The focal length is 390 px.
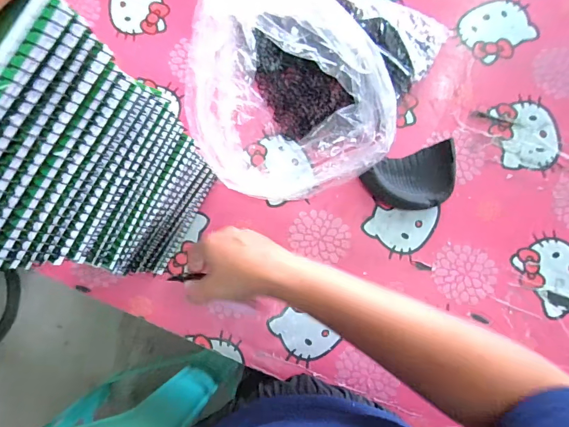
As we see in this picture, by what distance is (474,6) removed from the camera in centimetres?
48.7

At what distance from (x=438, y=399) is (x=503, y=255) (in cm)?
20.2

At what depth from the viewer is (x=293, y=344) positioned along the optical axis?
414 mm

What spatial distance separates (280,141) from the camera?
0.456 meters

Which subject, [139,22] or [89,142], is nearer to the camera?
[89,142]

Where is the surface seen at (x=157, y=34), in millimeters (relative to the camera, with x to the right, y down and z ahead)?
(-154, -217, 499)

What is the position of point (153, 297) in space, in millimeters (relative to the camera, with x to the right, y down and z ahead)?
(-143, 93, 424)

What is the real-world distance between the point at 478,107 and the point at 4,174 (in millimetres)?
457

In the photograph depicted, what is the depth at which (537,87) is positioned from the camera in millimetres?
464

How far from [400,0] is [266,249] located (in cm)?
36.1

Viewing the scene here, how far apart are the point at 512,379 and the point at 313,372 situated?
0.648ft

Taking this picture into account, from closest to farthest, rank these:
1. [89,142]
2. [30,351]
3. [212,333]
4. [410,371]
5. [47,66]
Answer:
[47,66] < [89,142] < [410,371] < [212,333] < [30,351]

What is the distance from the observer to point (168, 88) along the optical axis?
48.1 cm

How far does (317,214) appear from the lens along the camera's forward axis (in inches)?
17.43

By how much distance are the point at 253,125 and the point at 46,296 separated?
1.167 meters

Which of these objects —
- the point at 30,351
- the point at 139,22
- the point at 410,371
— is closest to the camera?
the point at 410,371

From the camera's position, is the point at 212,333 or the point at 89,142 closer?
the point at 89,142

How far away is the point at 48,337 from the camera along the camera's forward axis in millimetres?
1228

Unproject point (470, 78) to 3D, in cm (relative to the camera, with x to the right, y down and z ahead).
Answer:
(21.5, -15.4, 47.0)

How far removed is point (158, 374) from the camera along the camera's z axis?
3.893 feet

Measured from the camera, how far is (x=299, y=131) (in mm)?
458

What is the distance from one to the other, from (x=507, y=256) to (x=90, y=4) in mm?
570

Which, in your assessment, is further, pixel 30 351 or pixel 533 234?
pixel 30 351
